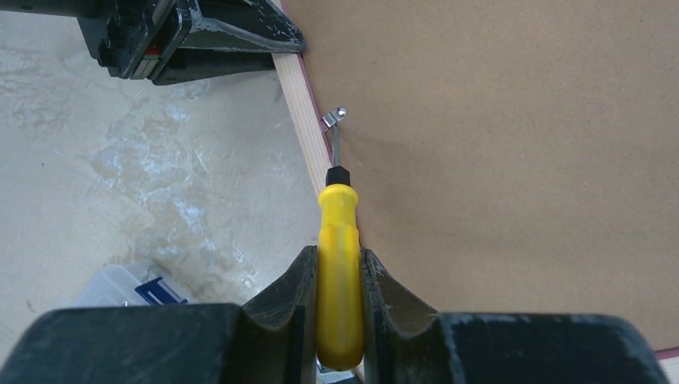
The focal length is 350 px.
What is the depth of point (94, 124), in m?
0.261
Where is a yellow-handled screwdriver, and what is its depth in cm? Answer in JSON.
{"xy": [340, 336], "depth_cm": 10.4}
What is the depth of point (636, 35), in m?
0.189
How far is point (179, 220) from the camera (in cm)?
25.5
